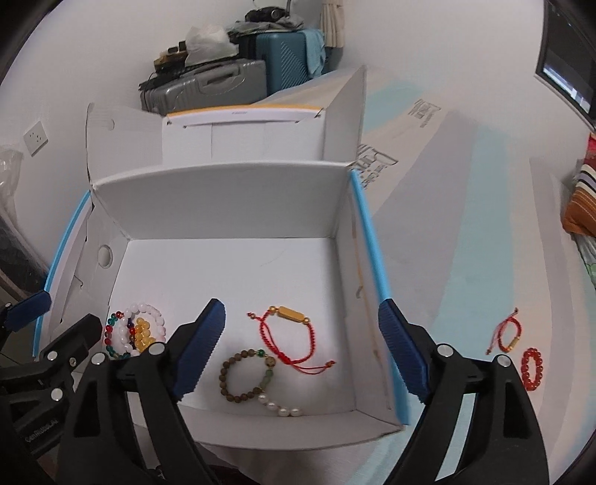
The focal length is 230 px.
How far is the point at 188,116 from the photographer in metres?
0.38

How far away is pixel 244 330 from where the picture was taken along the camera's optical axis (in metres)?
0.24

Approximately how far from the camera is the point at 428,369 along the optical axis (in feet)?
0.20

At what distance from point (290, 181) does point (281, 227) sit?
7.5cm

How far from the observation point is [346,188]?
9.35 inches

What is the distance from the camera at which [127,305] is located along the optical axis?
23.6cm

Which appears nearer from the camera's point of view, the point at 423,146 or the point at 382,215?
the point at 382,215

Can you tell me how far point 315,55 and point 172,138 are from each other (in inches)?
33.39

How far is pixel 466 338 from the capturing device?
231mm

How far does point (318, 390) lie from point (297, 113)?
45.1 centimetres

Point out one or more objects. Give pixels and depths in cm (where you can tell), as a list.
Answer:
- white box (238, 208): 26.2 cm
- red cord bracelet (508, 331)

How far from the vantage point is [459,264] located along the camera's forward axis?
1.004 ft

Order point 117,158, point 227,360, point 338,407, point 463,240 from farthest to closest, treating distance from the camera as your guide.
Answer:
point 463,240, point 117,158, point 227,360, point 338,407

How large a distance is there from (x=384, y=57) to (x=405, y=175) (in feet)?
2.86

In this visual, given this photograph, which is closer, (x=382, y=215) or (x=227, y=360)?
(x=227, y=360)

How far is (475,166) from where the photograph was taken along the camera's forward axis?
52.1 cm

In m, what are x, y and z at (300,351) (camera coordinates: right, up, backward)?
(-0.005, -0.115, -0.226)

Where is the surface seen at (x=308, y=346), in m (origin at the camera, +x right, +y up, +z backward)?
(0.005, -0.110, -0.230)
